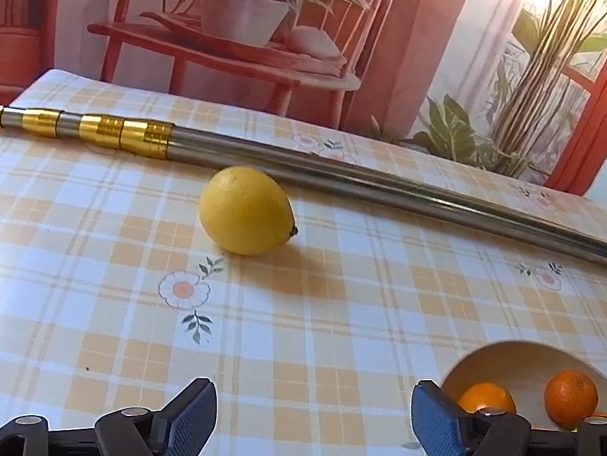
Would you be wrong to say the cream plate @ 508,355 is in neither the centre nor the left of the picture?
no

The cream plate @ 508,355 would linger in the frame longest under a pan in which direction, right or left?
right

